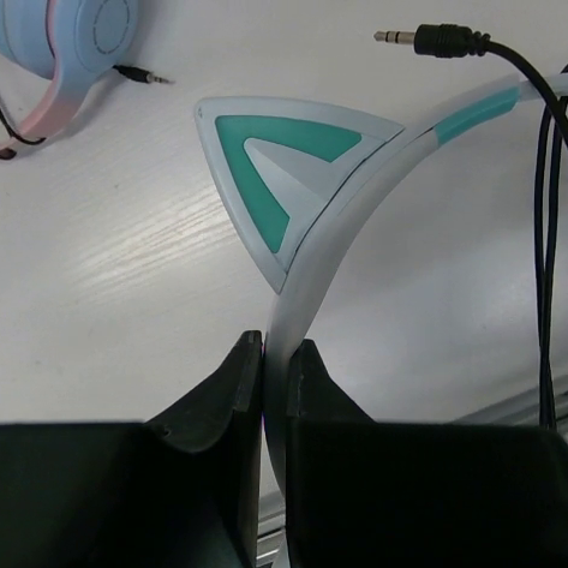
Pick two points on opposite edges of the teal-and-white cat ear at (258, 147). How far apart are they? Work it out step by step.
Real size ≈ 4.0 cm
Endpoints: (200, 103), (329, 201)
Size in pixels = √((329 - 200)² + (201 - 103)²) = 162 px
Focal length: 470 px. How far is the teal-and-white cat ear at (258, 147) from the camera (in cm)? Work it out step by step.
Distance = focal length · real size / size in pixels = 470 · 4.0 / 162 = 11.6 cm
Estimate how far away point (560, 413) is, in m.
0.36
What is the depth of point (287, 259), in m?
0.12
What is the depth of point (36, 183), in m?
0.33
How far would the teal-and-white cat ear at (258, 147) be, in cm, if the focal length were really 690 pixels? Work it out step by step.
Distance = focal length · real size / size in pixels = 690 · 4.0 / 162 = 17.0 cm
